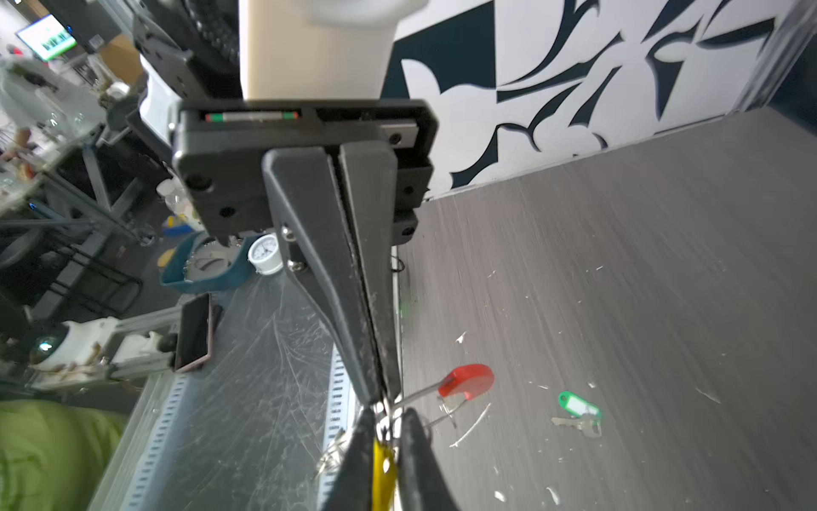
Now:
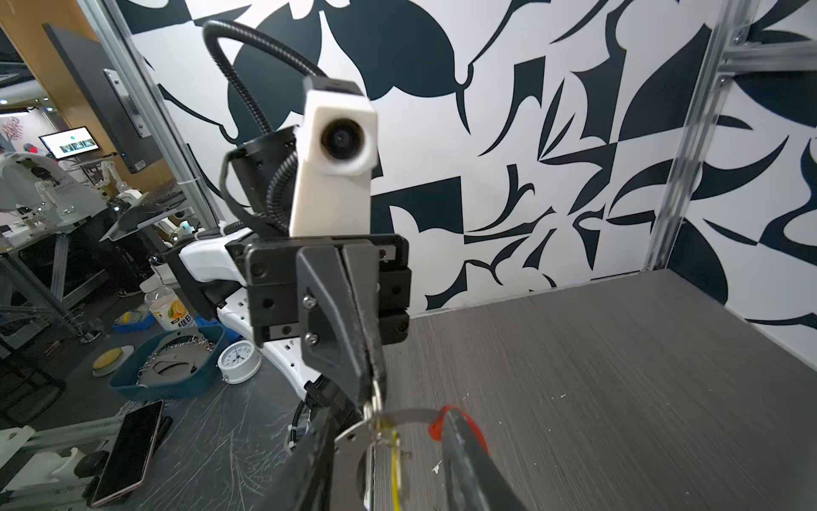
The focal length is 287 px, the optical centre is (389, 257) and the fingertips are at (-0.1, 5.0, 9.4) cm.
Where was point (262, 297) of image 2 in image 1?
[219, 206]
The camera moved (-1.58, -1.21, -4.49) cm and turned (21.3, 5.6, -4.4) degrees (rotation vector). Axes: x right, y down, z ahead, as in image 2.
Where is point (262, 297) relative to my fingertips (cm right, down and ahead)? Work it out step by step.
In image 1: (219, 206)
Lens distortion: small
With the camera's turn undone = (219, 206) rotated by (-21.3, -5.6, 4.4) degrees = (180, 299)
Shift in x = 180 - 262 = -82 px
Pixels from centre = 180 - 389 = -209 px
Depth = (focal length * move right - pixels from centre * move ahead) / shift = (287 * (-1.58) - (-209) * (-4.49)) / (-82) = (-453.46 - 938.41) / (-82) = -1391.87 / (-82) = 17.0 cm
Right of the camera ~ -7.5 cm
Down from the camera ~ 2.2 cm
Offset = (right, down, depth) - fingertips = (-7.5, 2.2, 17.0) - (-0.1, 5.0, 9.4) = (-7.4, -2.8, 7.6) cm
Is that point where the fingertips would close? no
